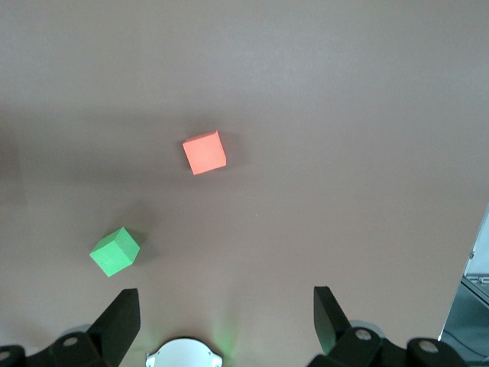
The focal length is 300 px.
1. From the camera's view, the green cube located at x=116, y=251 is not on which side of the orange cube located at x=204, y=151: left or right? Format: JSON
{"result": "right"}
2. Seen from the camera, does reaching the orange cube located at x=204, y=151 from its right put the hand between the green cube located at x=116, y=251 and the orange cube located at x=204, y=151? Format: JSON
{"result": "no"}
